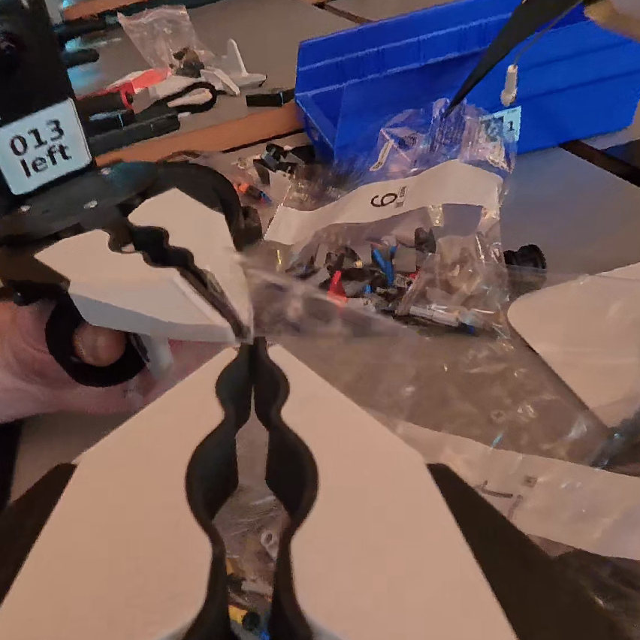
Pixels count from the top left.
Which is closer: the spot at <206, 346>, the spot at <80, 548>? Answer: Of the spot at <206, 346> and the spot at <80, 548>, the shallower in depth is the spot at <80, 548>.
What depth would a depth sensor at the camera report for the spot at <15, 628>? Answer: The spot at <15, 628> has a depth from the camera of 61mm.
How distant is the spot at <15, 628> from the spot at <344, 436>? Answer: A straight line from the spot at <344, 436> to the spot at <15, 628> would be 57mm long.
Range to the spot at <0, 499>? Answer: The z-distance from the camera to the spot at <0, 499> is 321mm.
